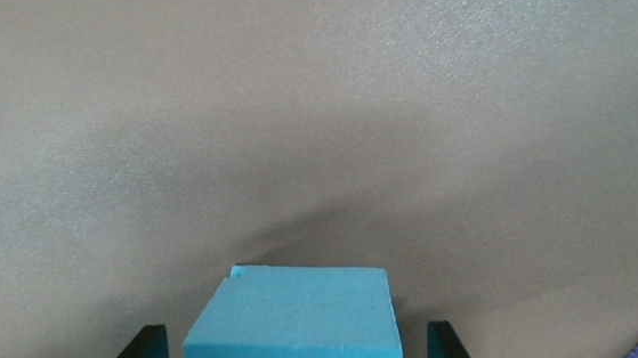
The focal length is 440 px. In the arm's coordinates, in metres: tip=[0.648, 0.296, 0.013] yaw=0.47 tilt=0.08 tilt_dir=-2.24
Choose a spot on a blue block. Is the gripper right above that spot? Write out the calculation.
Blue block: pixel (293, 356)
Where the gripper would land: (298, 328)
Offset right in the image ≈ 0.005 m
Offset up in the image ≈ 0.014 m (as if seen from straight overhead; perspective puts the point's pixel below the landing spot)
Image right, in the arm's axes = (cos(yaw), sin(yaw)) = (cos(0.47), sin(0.47)) = (0.892, 0.453)
Image up, in the arm's axes = (-sin(yaw), cos(yaw)) = (-0.453, 0.892)
Move = offset right * image right + offset up * image up = 0.005 * (0.892, 0.453) + 0.014 * (-0.453, 0.892) = (-0.002, 0.015) m
Goal = tip + move = (0.648, 0.296) + (-0.002, 0.015) = (0.646, 0.311) m
Length of the move = sqrt((-0.002)^2 + 0.015^2) = 0.015 m
Lined up (within 0.02 m)? 0.015 < 0.02, so yes
